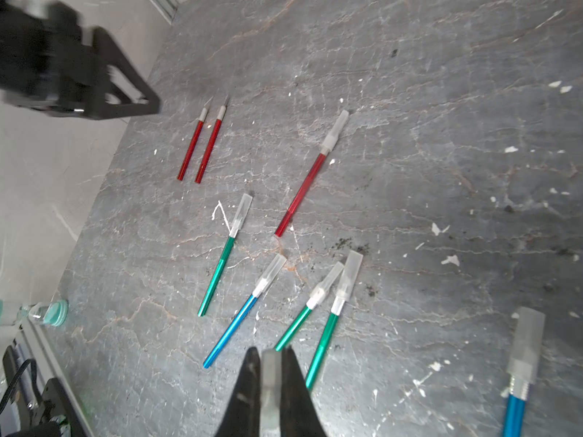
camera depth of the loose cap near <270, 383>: 7.8 cm
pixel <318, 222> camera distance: 25.1 cm
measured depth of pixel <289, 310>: 24.0 cm
